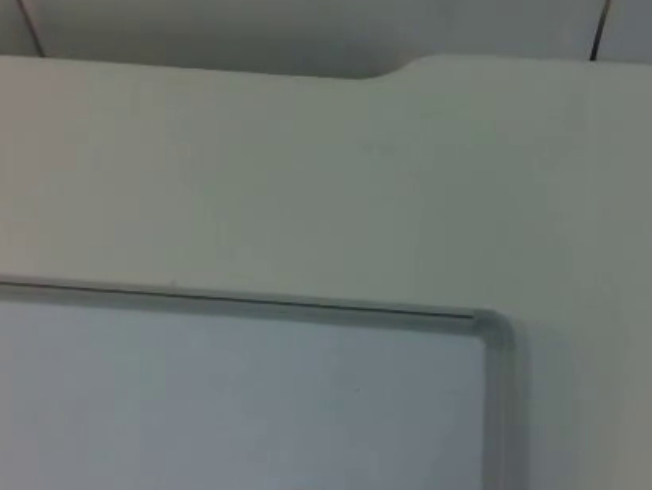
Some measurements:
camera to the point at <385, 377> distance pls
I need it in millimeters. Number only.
530
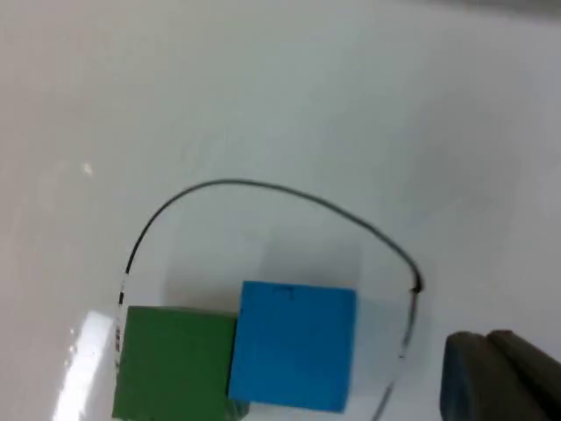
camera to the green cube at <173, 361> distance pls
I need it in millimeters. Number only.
230
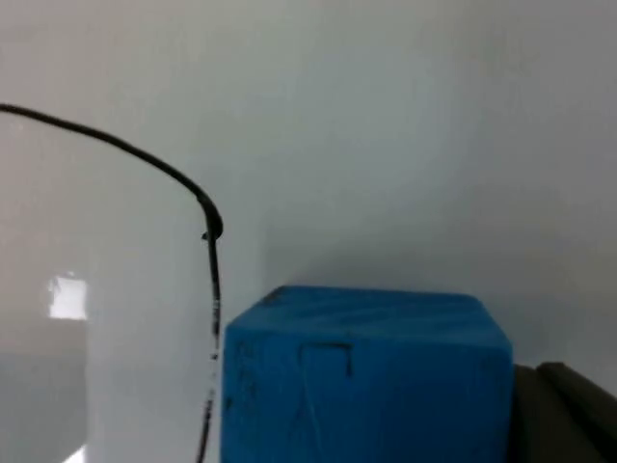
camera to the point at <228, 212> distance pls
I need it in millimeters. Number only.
155
